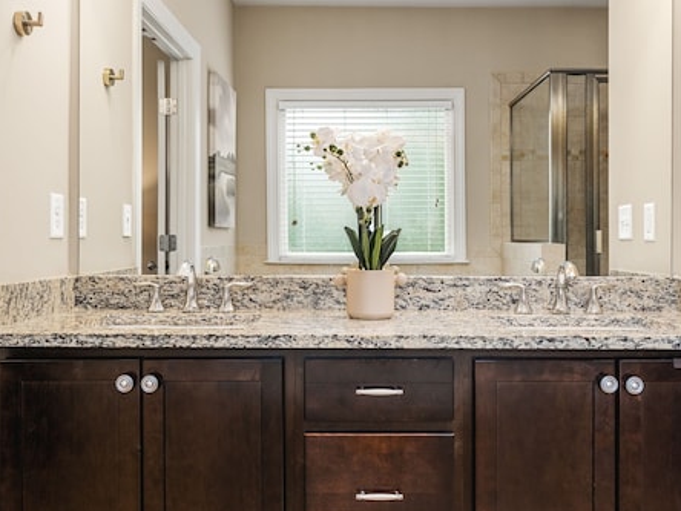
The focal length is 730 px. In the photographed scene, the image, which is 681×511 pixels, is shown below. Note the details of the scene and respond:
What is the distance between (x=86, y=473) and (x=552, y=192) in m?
1.45

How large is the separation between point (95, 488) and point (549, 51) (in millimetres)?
1696

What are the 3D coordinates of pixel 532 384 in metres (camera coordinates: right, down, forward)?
(0.43, 0.28, 1.60)

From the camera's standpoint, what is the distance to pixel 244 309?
2.17 metres

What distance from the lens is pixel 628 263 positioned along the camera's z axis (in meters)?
2.12

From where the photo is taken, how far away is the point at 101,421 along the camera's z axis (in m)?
1.67

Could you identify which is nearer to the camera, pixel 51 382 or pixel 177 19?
pixel 51 382

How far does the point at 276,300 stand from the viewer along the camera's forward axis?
7.13 ft

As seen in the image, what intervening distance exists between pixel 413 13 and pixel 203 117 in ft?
2.34

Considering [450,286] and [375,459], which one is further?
[450,286]

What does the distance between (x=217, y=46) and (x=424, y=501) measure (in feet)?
4.75

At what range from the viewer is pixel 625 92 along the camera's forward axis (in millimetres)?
2136

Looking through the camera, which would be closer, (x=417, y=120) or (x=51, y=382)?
(x=51, y=382)

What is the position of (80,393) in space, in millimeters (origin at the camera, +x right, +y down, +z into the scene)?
(-578, 307, 1671)

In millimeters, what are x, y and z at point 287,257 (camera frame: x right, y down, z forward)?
(-156, 4, 2181)

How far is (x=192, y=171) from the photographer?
2.26 meters

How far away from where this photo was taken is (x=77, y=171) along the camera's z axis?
86.4 inches

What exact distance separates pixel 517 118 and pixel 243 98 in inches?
32.5

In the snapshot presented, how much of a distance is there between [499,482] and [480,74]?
1185mm

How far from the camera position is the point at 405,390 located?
163 centimetres

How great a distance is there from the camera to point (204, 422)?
1.66 metres
